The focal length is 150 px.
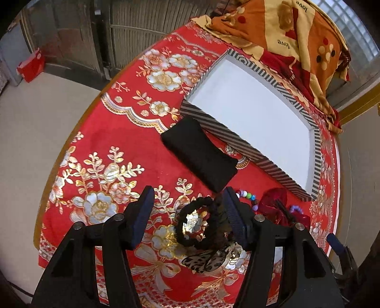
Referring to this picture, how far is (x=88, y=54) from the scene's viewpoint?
2.538ft

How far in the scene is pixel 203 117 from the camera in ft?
0.652

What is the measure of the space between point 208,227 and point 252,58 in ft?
1.518

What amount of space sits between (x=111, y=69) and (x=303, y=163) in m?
1.450

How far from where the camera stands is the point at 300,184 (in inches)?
9.86

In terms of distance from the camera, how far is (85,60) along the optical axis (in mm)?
862

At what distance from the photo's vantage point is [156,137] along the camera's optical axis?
205mm

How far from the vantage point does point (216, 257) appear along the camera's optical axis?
5.27 inches

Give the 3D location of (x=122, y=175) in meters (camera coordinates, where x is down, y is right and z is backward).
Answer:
(0.027, -0.086, -0.179)

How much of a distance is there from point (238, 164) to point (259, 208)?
8.3 cm

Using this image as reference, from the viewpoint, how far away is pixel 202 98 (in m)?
0.242

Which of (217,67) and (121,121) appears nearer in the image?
(121,121)

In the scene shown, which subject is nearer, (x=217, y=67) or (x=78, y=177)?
(x=78, y=177)

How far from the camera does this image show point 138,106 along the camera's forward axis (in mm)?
211

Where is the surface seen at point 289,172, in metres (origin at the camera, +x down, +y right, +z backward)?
(0.037, 0.210, -0.249)

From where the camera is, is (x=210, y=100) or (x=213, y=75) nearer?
(x=210, y=100)

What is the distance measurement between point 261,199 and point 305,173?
170 mm
